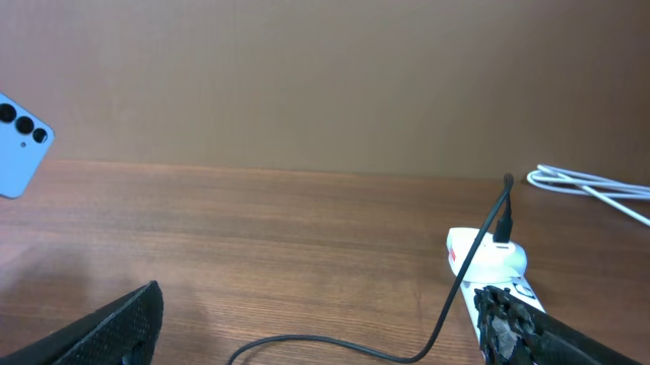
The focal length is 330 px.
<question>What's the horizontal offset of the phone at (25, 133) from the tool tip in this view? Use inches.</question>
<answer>9.7 inches left</answer>
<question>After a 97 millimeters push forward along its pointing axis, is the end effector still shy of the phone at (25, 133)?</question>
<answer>yep</answer>
